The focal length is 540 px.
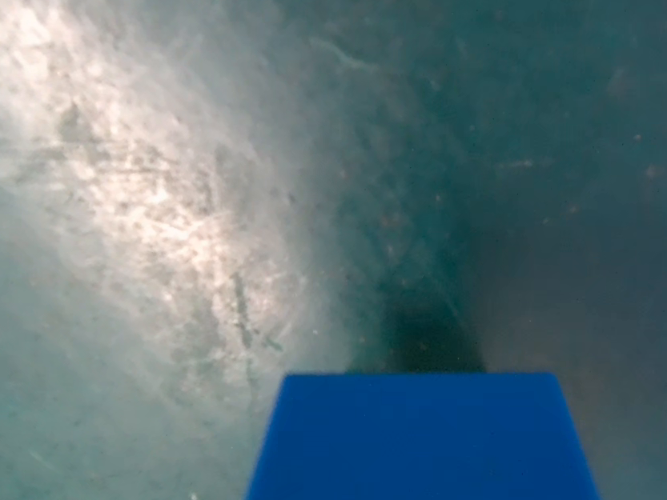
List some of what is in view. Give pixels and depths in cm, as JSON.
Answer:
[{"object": "blue brick", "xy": [423, 466], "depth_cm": 6.4}]

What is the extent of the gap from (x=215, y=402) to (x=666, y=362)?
9.2 cm

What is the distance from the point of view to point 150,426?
0.373 ft

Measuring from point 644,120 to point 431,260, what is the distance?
42 mm

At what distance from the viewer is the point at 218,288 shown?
0.101m

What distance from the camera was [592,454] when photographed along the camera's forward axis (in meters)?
0.112

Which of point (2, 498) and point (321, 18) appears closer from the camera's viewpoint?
point (321, 18)

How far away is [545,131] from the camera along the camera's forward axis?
87 millimetres

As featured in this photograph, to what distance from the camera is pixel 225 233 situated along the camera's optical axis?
0.097 m

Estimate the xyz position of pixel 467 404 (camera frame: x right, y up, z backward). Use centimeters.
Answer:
(1.9, -2.0, -7.3)

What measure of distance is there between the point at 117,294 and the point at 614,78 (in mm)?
92

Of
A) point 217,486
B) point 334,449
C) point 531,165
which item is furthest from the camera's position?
point 217,486

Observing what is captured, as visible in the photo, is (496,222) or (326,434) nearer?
(326,434)

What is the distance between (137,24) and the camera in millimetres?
86

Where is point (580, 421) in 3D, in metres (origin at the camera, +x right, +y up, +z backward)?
(0.053, -0.034, -0.108)

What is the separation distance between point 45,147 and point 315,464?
0.065 m

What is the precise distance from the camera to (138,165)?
0.094 metres

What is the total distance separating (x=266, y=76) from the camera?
0.087 meters
